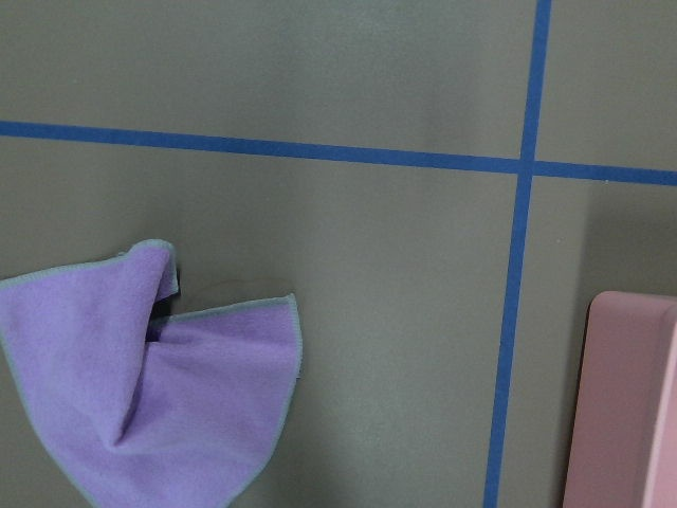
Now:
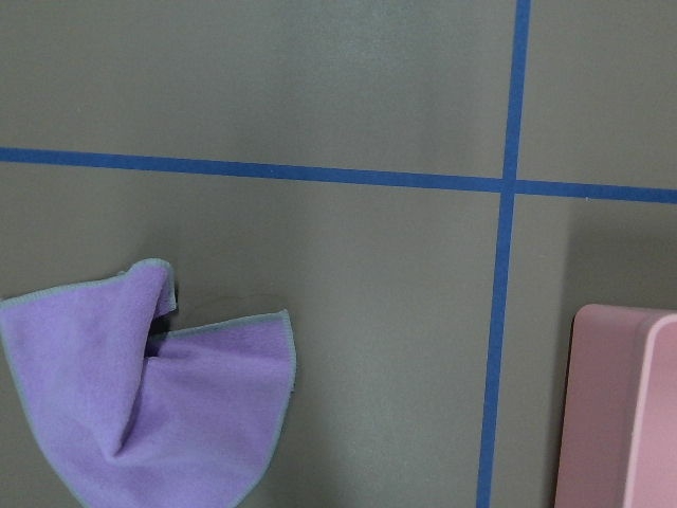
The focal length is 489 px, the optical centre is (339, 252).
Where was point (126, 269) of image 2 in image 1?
[126, 250]
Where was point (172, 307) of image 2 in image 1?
[174, 290]
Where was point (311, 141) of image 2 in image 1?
[320, 117]
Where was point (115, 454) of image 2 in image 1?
[116, 443]
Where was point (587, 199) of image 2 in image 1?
[607, 182]
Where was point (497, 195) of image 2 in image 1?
[514, 176]
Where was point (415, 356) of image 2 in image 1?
[425, 342]
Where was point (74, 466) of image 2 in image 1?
[72, 453]
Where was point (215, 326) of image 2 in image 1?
[218, 310]
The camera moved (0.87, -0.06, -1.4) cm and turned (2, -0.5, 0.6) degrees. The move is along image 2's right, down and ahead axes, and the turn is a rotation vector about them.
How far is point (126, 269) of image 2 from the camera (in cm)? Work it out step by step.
In image 1: (126, 250)
Lens distortion: small
Corrected for the turn = (126, 250) rotated by (-2, 0.5, -0.6) degrees = (131, 269)
Parallax in x = 131 - 126 = 5 px, too small to triangulate
Depth ~ 34.8 cm
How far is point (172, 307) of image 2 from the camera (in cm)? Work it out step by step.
In image 1: (174, 290)
Lens distortion: small
Corrected for the turn = (174, 290) rotated by (-2, 0.5, -0.6) degrees = (179, 309)
Parallax in x = 179 - 172 = 7 px, too small to triangulate
Depth ~ 34.0 cm
